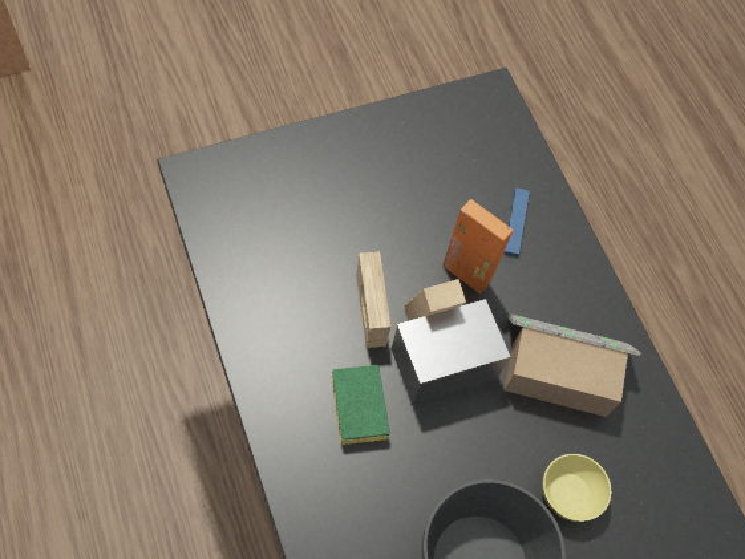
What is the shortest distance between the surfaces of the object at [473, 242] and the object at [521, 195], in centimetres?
5.1 centimetres
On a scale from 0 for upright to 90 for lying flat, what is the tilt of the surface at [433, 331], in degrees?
90°
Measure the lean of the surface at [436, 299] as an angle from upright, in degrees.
74°
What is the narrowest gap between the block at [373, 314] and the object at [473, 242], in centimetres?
9.3 centimetres
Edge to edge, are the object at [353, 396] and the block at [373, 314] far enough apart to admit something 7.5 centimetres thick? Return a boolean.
false
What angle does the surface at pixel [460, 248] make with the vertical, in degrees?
0°
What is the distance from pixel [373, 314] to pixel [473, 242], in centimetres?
15.5 centimetres
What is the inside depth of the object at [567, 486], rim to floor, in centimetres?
3.0 centimetres
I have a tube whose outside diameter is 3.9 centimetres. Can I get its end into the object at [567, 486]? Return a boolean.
true
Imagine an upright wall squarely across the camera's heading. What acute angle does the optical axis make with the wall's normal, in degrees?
63°
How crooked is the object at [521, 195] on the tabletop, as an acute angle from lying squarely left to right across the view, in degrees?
78°
